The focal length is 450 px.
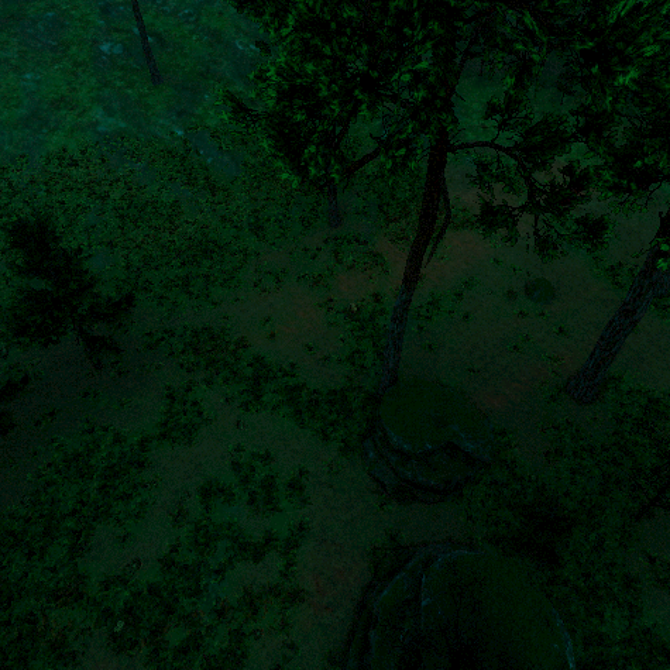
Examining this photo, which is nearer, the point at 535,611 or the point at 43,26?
the point at 535,611

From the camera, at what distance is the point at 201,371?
2408cm

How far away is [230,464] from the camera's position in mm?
20690

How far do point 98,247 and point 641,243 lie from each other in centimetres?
3505

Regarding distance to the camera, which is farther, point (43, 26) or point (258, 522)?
point (43, 26)

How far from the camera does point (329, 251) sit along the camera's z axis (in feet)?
95.1

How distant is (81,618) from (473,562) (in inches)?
535

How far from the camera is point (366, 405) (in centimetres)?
2249

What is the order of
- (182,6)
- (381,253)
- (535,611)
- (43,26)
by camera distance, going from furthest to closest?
(182,6)
(43,26)
(381,253)
(535,611)

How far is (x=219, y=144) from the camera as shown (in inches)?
1353

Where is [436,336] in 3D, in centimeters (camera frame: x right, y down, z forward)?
(574, 1, 2523)

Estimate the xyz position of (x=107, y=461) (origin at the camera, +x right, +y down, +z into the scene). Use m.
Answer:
(-9.73, 5.38, 20.30)

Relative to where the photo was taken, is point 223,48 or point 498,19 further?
point 223,48

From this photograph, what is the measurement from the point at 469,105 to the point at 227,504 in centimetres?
3761

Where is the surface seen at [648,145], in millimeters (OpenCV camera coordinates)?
(5344, -3226, 7275)

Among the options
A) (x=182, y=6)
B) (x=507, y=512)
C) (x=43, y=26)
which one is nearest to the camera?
(x=507, y=512)

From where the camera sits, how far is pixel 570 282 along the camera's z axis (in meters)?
26.9

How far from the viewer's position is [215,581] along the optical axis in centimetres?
1759

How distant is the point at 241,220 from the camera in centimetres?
3108

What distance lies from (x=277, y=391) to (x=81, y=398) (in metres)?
9.32

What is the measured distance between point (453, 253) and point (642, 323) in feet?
37.6

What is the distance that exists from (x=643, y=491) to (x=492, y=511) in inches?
219

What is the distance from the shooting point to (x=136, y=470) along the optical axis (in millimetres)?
20169
